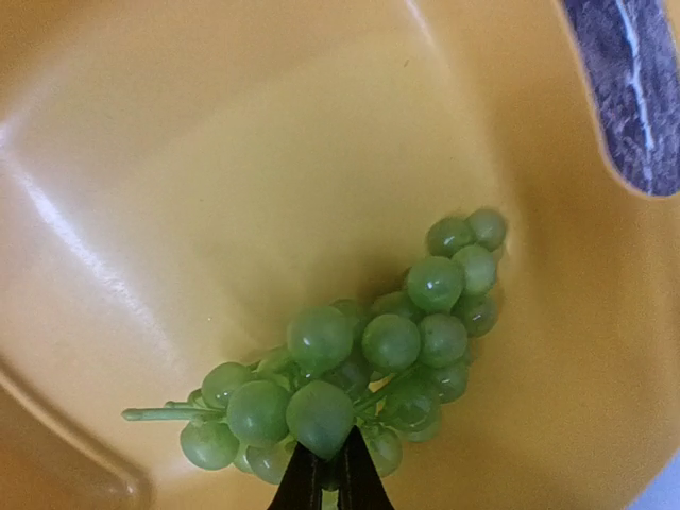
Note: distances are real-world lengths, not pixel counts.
What's the length of the vector from point column 611, row 417 to point column 90, row 354?
About 19.6 centimetres
Judging from the image, how far is point column 431, row 277 from point column 438, row 478?
About 7.1 centimetres
Please compare point column 438, row 478 and point column 90, row 354 and say which is nearer to the camera.
Point column 438, row 478
What's the z-distance of point column 291, row 136 from the camera?
About 12.1 centimetres
Not the pixel distance, the real one: how far is point column 432, row 358 from point column 17, row 296?
About 16.4 centimetres
Of point column 611, row 417 and point column 17, row 296, which one is farther from the camera?
Point column 17, row 296
